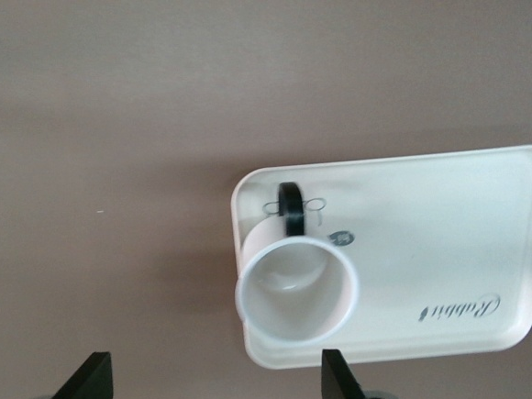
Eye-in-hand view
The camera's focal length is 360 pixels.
Q1. After giving the photo a quarter turn to the left, is the gripper above or below the black handle?
A1. below

Q2. Which side of the photo, top or bottom, should a crop start from so that the black handle disappears before the cup?
A2. top

